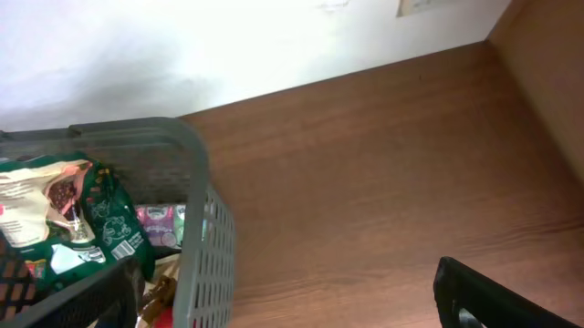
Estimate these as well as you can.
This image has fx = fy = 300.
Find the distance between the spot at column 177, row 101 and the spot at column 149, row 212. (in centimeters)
26.2 cm
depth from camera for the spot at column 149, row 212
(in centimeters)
48.5 cm
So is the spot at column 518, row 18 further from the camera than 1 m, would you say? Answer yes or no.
no
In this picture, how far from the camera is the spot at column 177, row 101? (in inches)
25.0 in
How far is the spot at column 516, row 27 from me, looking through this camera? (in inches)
23.1 in
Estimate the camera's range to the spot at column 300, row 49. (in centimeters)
57.0 cm
